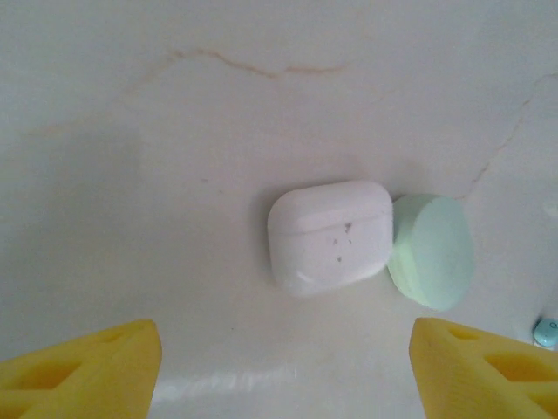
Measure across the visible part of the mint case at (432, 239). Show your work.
Actual size: about 5.5 cm
Edges: (426, 306), (437, 195)
Size in pixels = sqrt((437 - 426)^2 + (306 - 195)^2) = 112 px
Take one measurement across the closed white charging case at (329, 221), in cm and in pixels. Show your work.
Actual size: about 4.3 cm
Edges: (324, 185), (339, 286)
Size in pixels = sqrt((339 - 324)^2 + (286 - 185)^2) = 102 px
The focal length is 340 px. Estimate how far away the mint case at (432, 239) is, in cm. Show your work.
Distance from the camera = focal length * actual size / size in pixels = 340 * 5.5 / 112 = 16.7 cm
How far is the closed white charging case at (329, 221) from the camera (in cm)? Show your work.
Distance from the camera = focal length * actual size / size in pixels = 340 * 4.3 / 102 = 14.3 cm
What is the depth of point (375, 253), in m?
0.15
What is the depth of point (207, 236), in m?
0.13
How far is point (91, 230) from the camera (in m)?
0.12
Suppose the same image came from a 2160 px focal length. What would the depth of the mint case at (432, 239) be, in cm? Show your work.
Distance from the camera = focal length * actual size / size in pixels = 2160 * 5.5 / 112 = 106.1 cm
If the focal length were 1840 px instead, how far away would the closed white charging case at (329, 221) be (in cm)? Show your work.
Distance from the camera = focal length * actual size / size in pixels = 1840 * 4.3 / 102 = 77.6 cm
